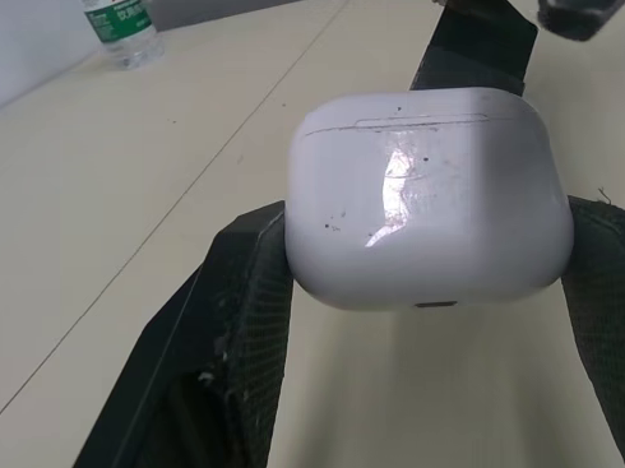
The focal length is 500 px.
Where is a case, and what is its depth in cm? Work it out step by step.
Pixel: (433, 205)
Edge pixels: (285, 207), (561, 189)
Apparent span = √((561 - 285)² + (207 - 189)²) = 277 px
Physical span ≈ 4.9 cm
Distance from the camera = focal length · physical span / apparent span = 500 · 4.9 / 277 = 8.8 cm
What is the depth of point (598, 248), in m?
0.079
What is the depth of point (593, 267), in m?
0.080
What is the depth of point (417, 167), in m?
0.085
